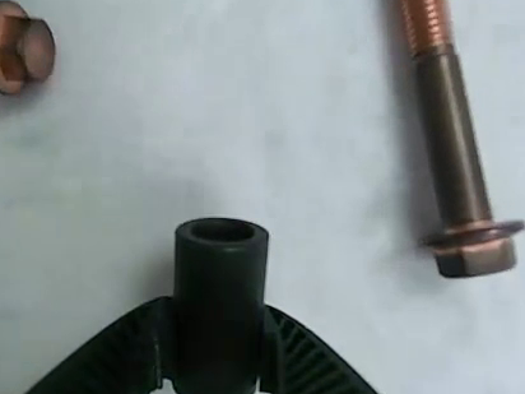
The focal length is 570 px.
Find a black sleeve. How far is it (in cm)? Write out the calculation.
Pixel: (221, 302)
Edges: (174, 311), (265, 315)
Apparent size = √((265 − 174)² + (315 − 311)²) = 91 px
Physical size ≈ 2.0 cm
Depth = focal length × physical size / apparent size = 570 × 2.0 / 91 = 12.5 cm
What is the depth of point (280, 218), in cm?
13.7
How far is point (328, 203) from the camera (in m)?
0.136
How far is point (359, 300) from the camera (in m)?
0.136
